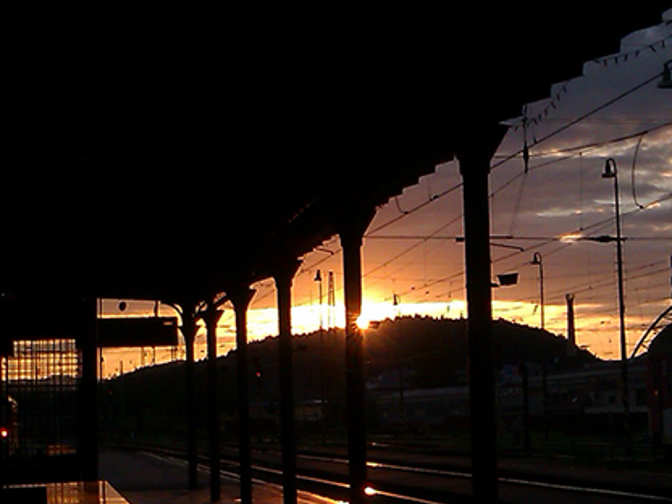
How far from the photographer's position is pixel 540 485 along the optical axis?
27471 millimetres

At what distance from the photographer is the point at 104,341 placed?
24.4 meters

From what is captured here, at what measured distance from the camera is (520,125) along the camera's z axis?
25.8 meters

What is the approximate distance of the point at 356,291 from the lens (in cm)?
1452

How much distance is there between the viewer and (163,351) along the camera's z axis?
30.4m

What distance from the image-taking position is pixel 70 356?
60.4ft

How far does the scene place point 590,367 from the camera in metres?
77.4

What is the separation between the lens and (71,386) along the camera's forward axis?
18666 mm

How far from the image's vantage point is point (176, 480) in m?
31.4
